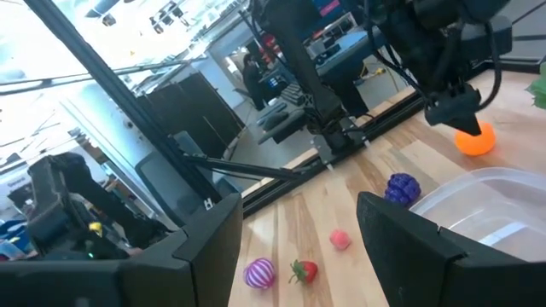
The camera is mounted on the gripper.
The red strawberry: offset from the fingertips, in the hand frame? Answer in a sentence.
The move is 3.7 centimetres to the right, 26.4 centimetres down and 24.9 centimetres forward.

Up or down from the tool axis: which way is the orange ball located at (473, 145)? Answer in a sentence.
For pointing at the orange ball located at (473, 145), the required vertical shift in the tool frame is down.

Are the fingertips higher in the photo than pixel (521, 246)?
Yes.

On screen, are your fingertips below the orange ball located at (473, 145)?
Yes.

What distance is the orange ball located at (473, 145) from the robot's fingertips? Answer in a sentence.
The orange ball located at (473, 145) is 43.8 centimetres away.

